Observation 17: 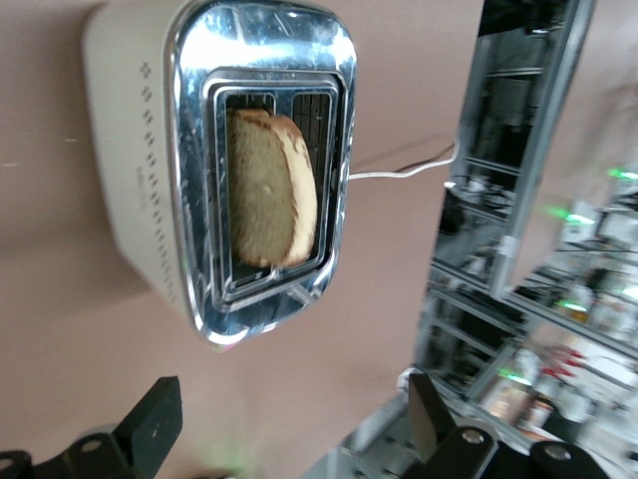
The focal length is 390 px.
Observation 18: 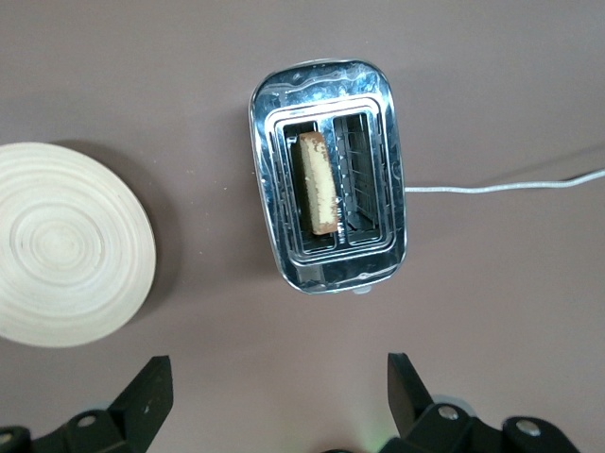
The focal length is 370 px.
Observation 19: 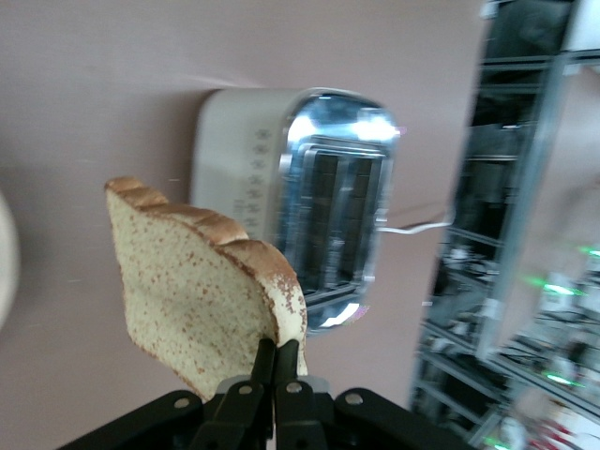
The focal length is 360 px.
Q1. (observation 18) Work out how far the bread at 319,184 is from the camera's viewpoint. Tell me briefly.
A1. About 34.2 centimeters from the camera.

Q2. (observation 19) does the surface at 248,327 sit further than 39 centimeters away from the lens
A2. No.

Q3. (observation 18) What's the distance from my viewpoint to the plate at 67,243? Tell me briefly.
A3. About 53.5 centimeters from the camera.

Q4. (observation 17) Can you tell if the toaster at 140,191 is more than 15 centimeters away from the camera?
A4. Yes.

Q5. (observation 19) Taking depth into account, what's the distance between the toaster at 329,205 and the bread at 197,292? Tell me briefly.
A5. About 19.6 centimeters.

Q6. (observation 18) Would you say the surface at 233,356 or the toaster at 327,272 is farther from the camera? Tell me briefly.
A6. the surface at 233,356

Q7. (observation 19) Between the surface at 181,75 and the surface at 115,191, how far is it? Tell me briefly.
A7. ~25.2 centimeters

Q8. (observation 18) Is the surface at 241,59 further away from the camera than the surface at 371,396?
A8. No.

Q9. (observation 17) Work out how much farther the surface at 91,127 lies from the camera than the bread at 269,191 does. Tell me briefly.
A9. Close to 9.5 centimeters.

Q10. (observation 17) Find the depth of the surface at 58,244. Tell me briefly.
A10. 35.4 centimeters, roughly.

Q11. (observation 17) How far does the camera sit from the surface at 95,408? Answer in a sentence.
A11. The depth is 44.2 centimeters.

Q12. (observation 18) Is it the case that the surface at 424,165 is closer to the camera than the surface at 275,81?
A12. No.

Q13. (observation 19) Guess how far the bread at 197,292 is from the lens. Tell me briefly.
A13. Around 17.2 centimeters.

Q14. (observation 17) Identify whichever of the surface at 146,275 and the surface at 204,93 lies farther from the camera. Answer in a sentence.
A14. I think the surface at 146,275.

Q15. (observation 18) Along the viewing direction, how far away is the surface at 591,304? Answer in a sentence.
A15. It's about 66.1 centimeters away.

